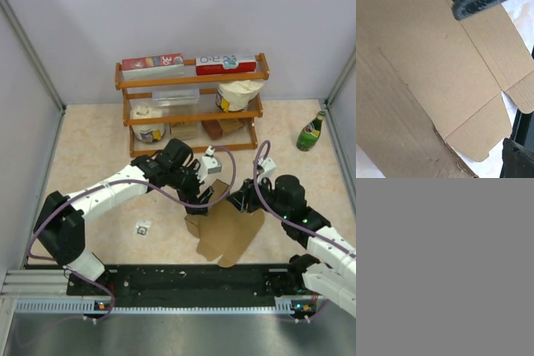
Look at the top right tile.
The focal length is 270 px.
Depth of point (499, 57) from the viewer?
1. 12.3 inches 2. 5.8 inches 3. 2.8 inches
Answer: 1
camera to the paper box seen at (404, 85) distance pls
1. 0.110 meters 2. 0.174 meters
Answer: 2
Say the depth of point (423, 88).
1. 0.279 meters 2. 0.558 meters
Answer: 1
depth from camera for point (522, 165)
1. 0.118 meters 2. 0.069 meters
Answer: 1
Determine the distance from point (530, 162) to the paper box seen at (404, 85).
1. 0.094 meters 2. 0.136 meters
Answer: 1
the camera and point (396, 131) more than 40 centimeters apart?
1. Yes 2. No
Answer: 2
